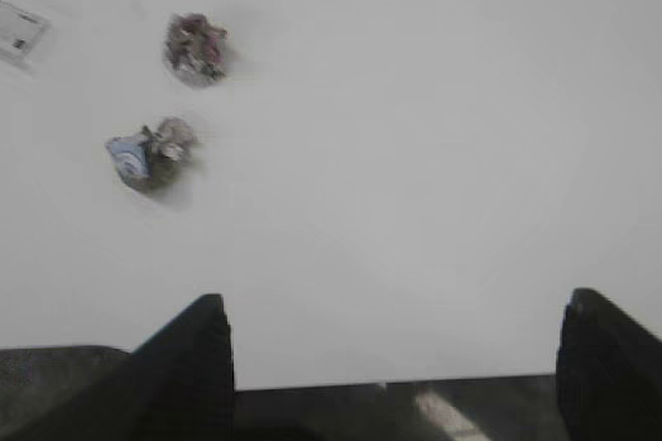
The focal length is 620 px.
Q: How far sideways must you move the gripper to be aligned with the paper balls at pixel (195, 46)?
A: Left 9.6 centimeters
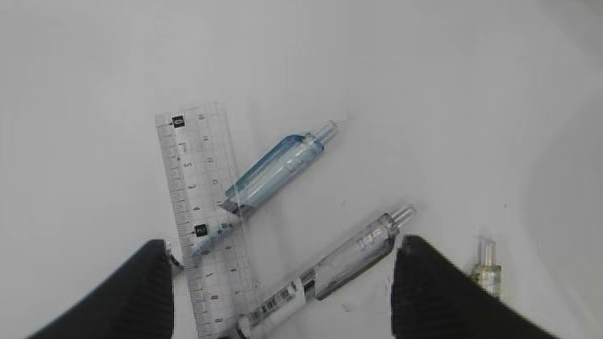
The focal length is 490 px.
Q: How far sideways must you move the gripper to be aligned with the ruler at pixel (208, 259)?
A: Left 3.1 centimeters
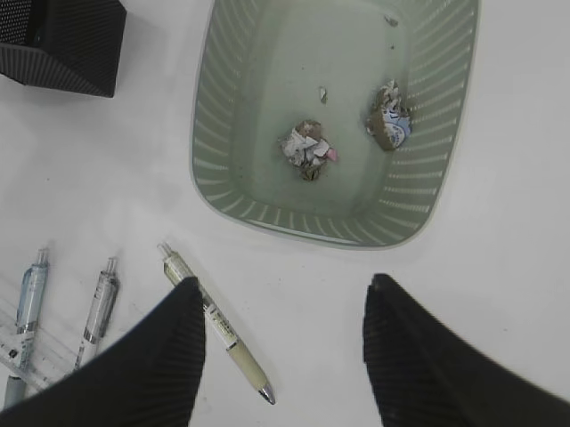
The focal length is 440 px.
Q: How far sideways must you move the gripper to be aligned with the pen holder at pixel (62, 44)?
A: Left 12.4 centimeters
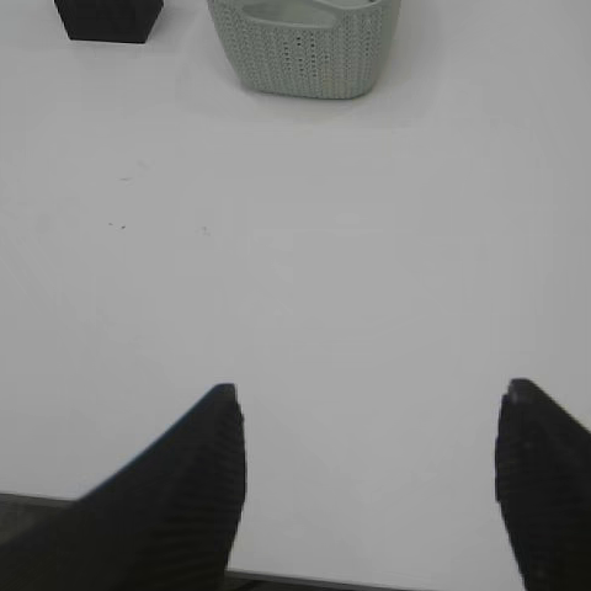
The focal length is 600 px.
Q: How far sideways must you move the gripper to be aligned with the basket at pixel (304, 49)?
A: Left 4.2 centimeters
